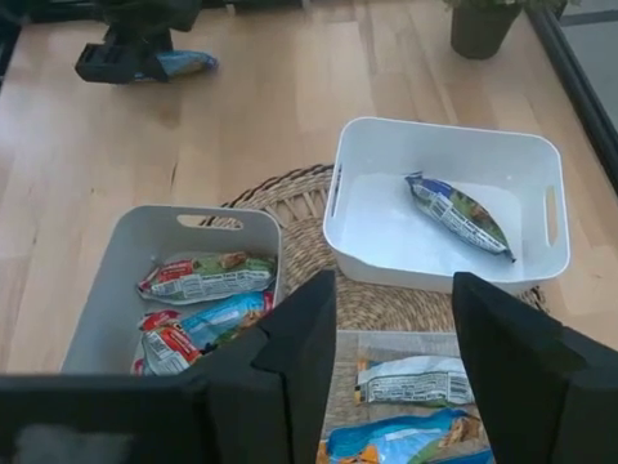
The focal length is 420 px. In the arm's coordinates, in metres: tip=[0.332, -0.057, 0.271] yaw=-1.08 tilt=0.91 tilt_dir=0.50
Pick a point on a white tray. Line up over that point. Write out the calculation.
White tray: at (370, 147)
Spot straight below the gripper: (373, 423)
Error right in the image ≈ 0.000 m
Error up in the image ≈ 0.248 m
Image right, in the arm's axes = (cos(yaw), sin(yaw)) = (cos(-1.08), sin(-1.08)) = (0.471, -0.882)
Image up, in the arm's axes = (-sin(yaw), cos(yaw)) = (0.882, 0.471)
Move = error right * image right + error up * image up = 0.000 * (0.471, -0.882) + 0.248 * (0.882, 0.471) = (0.219, 0.117) m
Target = tip + move = (0.332, -0.057) + (0.219, 0.117) = (0.551, 0.060) m
Distance to move = sqrt(0.219^2 + 0.117^2) = 0.248 m
Lined up to begin with (within 0.02 m)? 0.248 >= 0.02, so no
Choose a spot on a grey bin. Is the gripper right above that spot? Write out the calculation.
Grey bin: at (119, 279)
Spot straight below the gripper: (373, 423)
Error right in the image ≈ -0.211 m
Error up in the image ≈ 0.105 m
Image right, in the arm's axes = (cos(yaw), sin(yaw)) = (cos(-1.08), sin(-1.08)) = (0.471, -0.882)
Image up, in the arm's axes = (-sin(yaw), cos(yaw)) = (0.882, 0.471)
Move = error right * image right + error up * image up = -0.211 * (0.471, -0.882) + 0.105 * (0.882, 0.471) = (-0.007, 0.236) m
Target = tip + move = (0.332, -0.057) + (-0.007, 0.236) = (0.325, 0.179) m
Distance to move = sqrt((-0.007)^2 + 0.236^2) = 0.236 m
Lined up (within 0.02 m)? 0.236 >= 0.02, so no
